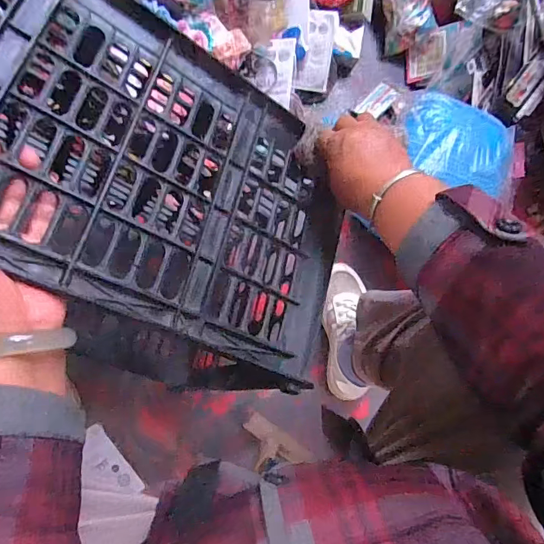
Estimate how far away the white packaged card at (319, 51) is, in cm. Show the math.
Endpoints: (323, 10), (310, 92)
Actual size ≈ 14.7 cm
Size in pixels = √((323 - 310)² + (92 - 10)²) = 83 px
Focal length ≈ 420 px
Distance from the camera = focal length · actual size / size in pixels = 420 · 14.7 / 83 = 74.4 cm
